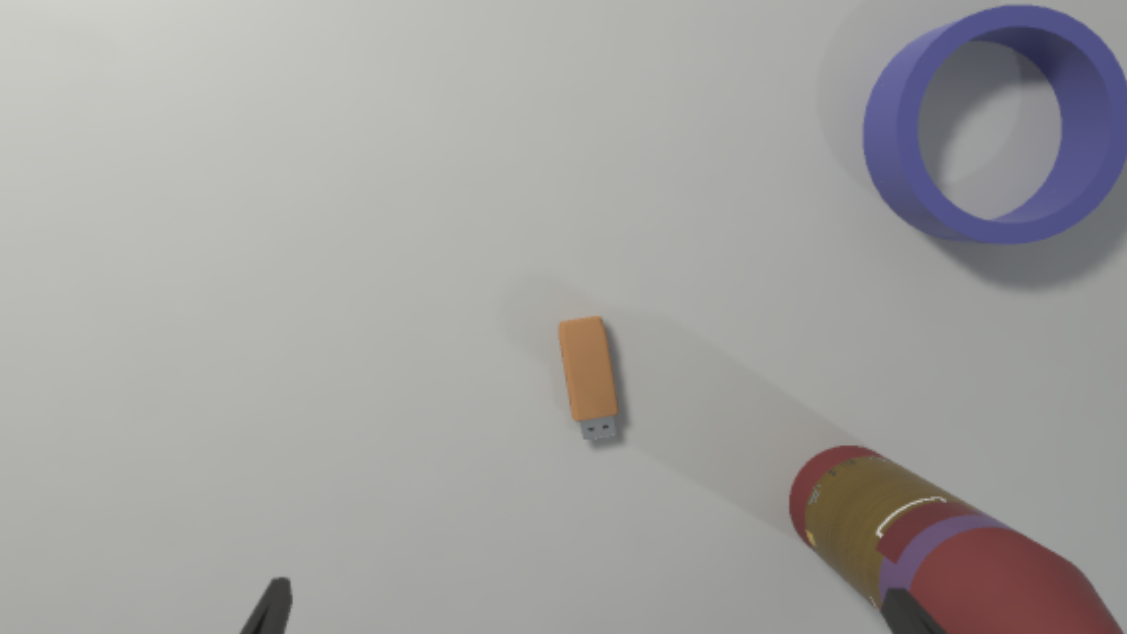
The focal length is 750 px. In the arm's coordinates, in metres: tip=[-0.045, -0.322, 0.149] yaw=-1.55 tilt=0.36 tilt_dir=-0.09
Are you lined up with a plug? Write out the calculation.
Plug: at (590, 375)
Going straight down, the gripper lands at: (504, 367)
Gap right in the image ≈ 0.035 m
Gap up in the image ≈ -0.002 m
Image right, in the arm's axes = (cos(yaw), sin(yaw)) = (cos(-1.55), sin(-1.55)) = (0.021, -1.000)
Image up, in the arm's axes = (-sin(yaw), cos(yaw)) = (1.000, 0.021)
Move = gap right × image right + gap up × image up = 0.035 × (0.021, -1.000) + (-0.002) × (1.000, 0.021) = (-0.001, -0.035) m
Goal = tip + move = (-0.045, -0.322) + (-0.001, -0.035) = (-0.046, -0.357) m
Length of the move = √((-0.001)² + (-0.035)²) = 0.035 m
Lined up (within 0.02 m)? 0.035 ≥ 0.02, so no
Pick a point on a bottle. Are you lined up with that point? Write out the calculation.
Bottle: at (988, 595)
Going straight down, the gripper lands at: (504, 367)
Gap right in the image ≈ 0.133 m
Gap up in the image ≈ -0.045 m
Image right, in the arm's axes = (cos(yaw), sin(yaw)) = (cos(-1.55), sin(-1.55)) = (0.021, -1.000)
Image up, in the arm's axes = (-sin(yaw), cos(yaw)) = (1.000, 0.021)
Move = gap right × image right + gap up × image up = 0.133 × (0.021, -1.000) + (-0.045) × (1.000, 0.021) = (-0.042, -0.134) m
Goal = tip + move = (-0.045, -0.322) + (-0.042, -0.134) = (-0.087, -0.456) m
Length of the move = √((-0.042)² + (-0.134)²) = 0.140 m
Lined up (within 0.02 m)? 0.140 ≥ 0.02, so no
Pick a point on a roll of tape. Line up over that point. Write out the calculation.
Roll of tape: at (1080, 106)
Going straight down, the gripper lands at: (504, 367)
Gap right in the image ≈ 0.233 m
Gap up in the image ≈ 0.109 m
Image right, in the arm's axes = (cos(yaw), sin(yaw)) = (cos(-1.55), sin(-1.55)) = (0.021, -1.000)
Image up, in the arm's axes = (-sin(yaw), cos(yaw)) = (1.000, 0.021)
Move = gap right × image right + gap up × image up = 0.233 × (0.021, -1.000) + 0.109 × (1.000, 0.021) = (0.114, -0.231) m
Goal = tip + move = (-0.045, -0.322) + (0.114, -0.231) = (0.069, -0.553) m
Length of the move = √(0.114² + (-0.231)²) = 0.258 m
Lined up before moving (within 0.02 m)? 0.258 ≥ 0.02, so no
